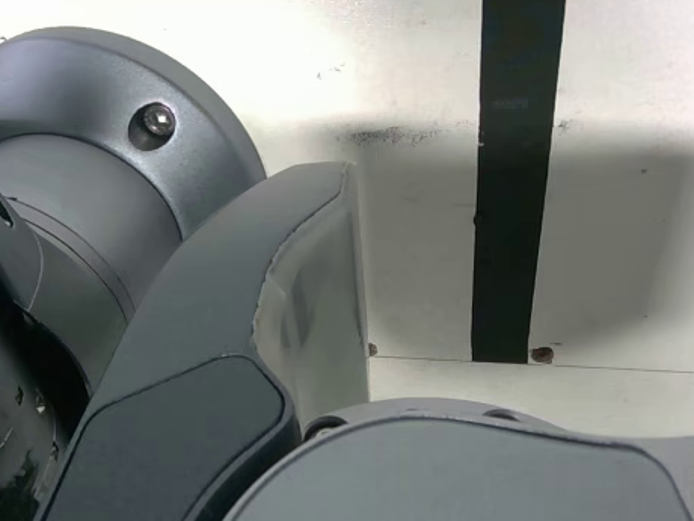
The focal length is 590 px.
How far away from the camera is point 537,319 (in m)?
0.20

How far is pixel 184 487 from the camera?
0.207 feet

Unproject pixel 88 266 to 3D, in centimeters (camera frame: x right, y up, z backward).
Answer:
(-6.0, -0.1, -13.7)

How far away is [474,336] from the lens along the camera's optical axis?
8.37 inches

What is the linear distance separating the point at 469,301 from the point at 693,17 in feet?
0.35

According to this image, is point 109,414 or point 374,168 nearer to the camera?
point 109,414

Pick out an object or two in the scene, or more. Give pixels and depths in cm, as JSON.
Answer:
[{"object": "straight black tape strip", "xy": [522, 133], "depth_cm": 16.2}]

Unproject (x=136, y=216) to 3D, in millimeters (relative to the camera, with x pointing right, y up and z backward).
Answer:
(-56, 12, -155)

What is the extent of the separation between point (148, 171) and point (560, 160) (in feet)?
0.38

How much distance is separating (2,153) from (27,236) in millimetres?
44

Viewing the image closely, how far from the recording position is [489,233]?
0.18 meters

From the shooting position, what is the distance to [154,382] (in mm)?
74

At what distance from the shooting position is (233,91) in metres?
0.17

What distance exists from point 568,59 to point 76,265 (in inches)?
5.11

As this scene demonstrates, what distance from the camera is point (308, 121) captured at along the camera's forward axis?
16.9 centimetres

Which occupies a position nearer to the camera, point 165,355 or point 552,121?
point 165,355

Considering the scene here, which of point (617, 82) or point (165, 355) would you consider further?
point (617, 82)

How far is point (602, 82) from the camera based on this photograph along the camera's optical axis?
150 mm
